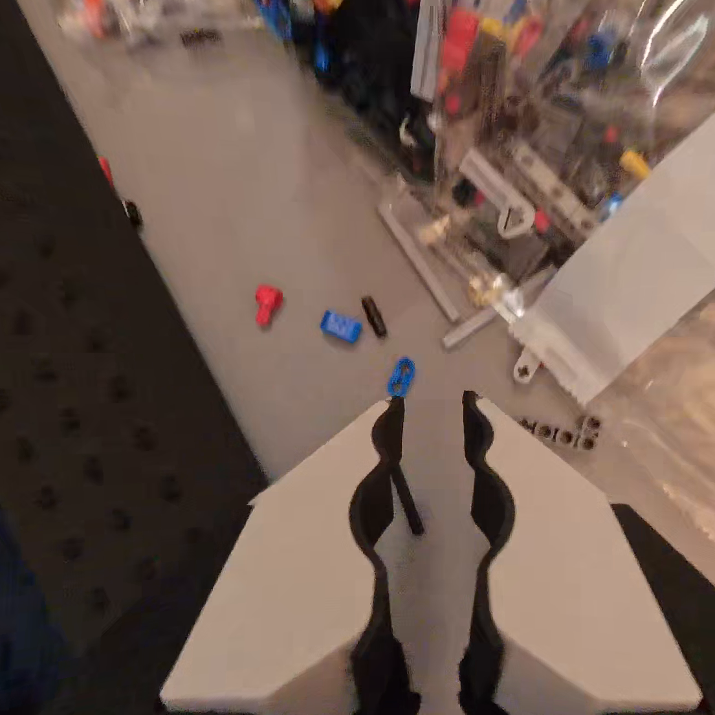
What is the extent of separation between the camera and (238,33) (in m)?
0.257

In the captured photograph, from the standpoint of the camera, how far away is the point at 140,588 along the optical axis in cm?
19.5

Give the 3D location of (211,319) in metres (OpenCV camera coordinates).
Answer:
(-0.058, -0.012, 0.235)

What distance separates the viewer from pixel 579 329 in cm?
18.0

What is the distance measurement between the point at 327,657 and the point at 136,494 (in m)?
0.160

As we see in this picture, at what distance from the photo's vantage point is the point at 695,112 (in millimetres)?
172

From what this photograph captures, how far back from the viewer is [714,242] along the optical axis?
0.158m

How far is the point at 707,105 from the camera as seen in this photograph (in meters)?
0.171

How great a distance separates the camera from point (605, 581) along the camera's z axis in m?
0.069

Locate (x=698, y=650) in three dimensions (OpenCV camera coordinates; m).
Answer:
(0.045, 0.038, 0.057)

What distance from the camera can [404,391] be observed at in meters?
0.205

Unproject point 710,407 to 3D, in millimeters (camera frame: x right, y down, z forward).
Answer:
(131, 19, 174)

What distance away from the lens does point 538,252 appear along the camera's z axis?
194 millimetres

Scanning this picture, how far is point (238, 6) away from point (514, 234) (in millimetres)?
146
